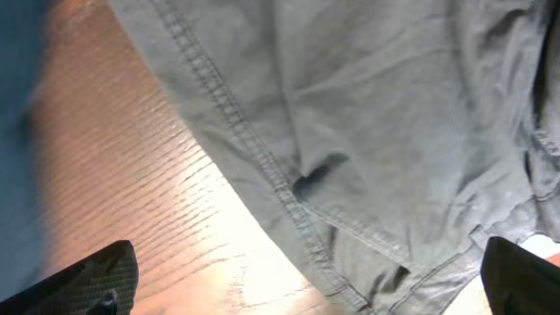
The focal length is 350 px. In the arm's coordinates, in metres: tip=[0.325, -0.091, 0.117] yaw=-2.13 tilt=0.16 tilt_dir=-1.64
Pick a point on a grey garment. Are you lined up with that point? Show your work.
Grey garment: pixel (396, 108)
Spot straight below the gripper: (277, 123)
Error right in the picture: about 0.069 m
Error up in the picture: about 0.012 m
Picture right, in the arm's axes = (cos(yaw), sin(yaw)) = (cos(-2.13), sin(-2.13)) = (-0.531, -0.848)
Picture up, in the arm's axes = (-sin(yaw), cos(yaw)) = (0.848, -0.531)
Move = error right * picture right + error up * picture up = 0.069 * (-0.531, -0.848) + 0.012 * (0.848, -0.531) = (-0.026, -0.065) m
Goal = tip + move = (0.325, -0.091) + (-0.026, -0.065) = (0.299, -0.156) m
Length of the move = sqrt((-0.026)^2 + (-0.065)^2) = 0.070 m
Lined up (within 0.02 m)? 0.070 >= 0.02, so no
